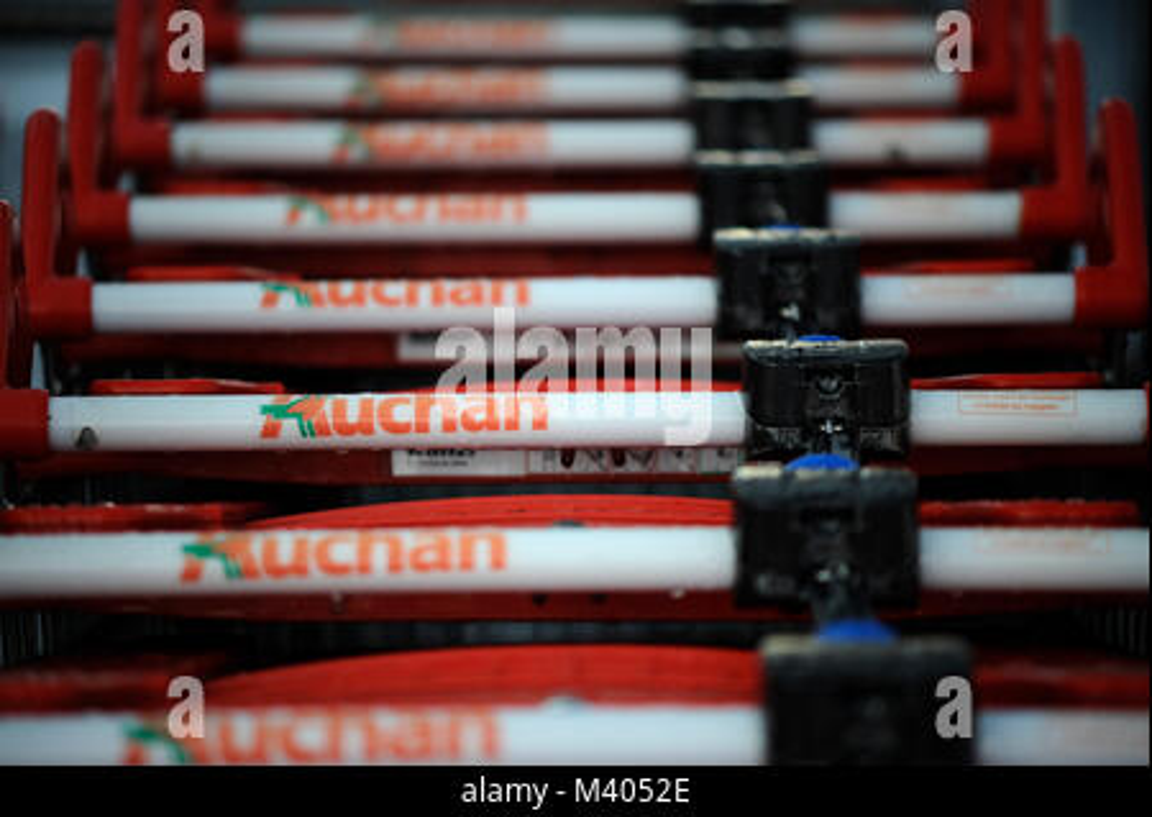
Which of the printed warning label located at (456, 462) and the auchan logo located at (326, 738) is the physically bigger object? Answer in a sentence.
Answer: Of the printed warning label located at (456, 462) and the auchan logo located at (326, 738), the one you would call bigger is the auchan logo.
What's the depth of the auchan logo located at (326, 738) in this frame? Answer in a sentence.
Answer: The distance from the camera to the auchan logo located at (326, 738) is 71.3 centimetres.
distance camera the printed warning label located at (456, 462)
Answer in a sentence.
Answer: In this image, the depth of the printed warning label located at (456, 462) is roughly 84.3 centimetres.
